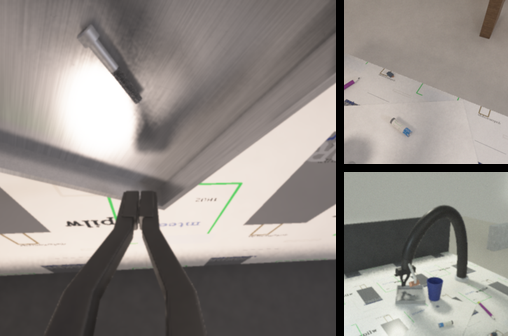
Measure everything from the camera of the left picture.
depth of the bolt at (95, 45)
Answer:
7.6 cm.
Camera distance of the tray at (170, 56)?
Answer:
8.8 cm.
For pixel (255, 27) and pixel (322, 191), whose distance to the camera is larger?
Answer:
Pixel (322, 191).
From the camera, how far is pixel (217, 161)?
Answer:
12.4 cm.
